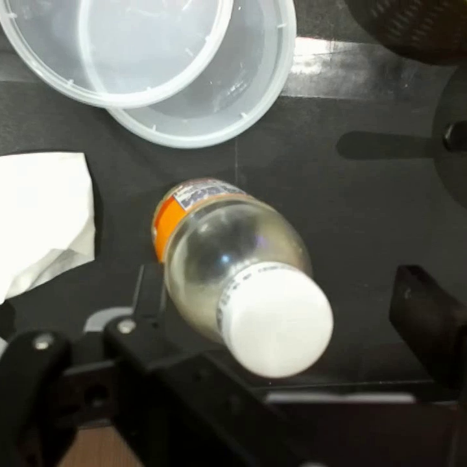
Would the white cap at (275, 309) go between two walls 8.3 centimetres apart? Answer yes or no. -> yes
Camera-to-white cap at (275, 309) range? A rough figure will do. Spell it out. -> fourteen centimetres
